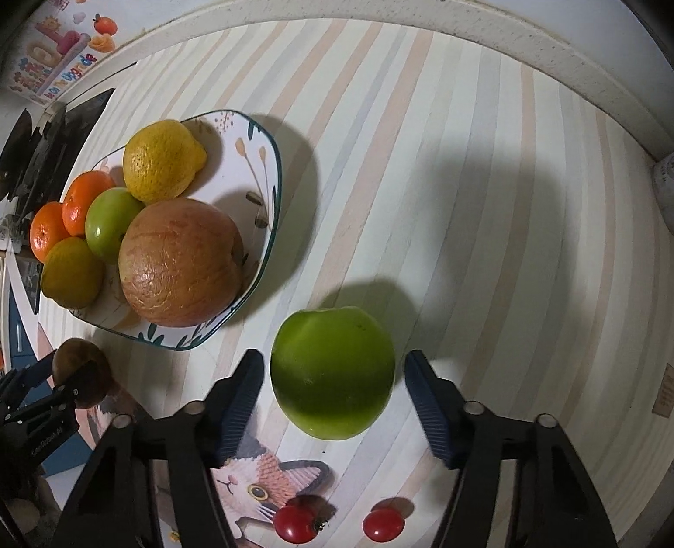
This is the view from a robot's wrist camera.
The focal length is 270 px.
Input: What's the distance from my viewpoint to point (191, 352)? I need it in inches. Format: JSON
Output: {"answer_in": 6.4}
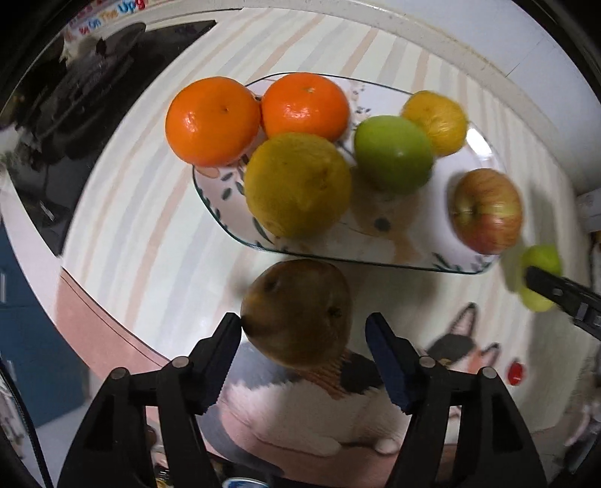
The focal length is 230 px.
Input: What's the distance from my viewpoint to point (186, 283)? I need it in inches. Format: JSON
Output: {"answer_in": 6.8}
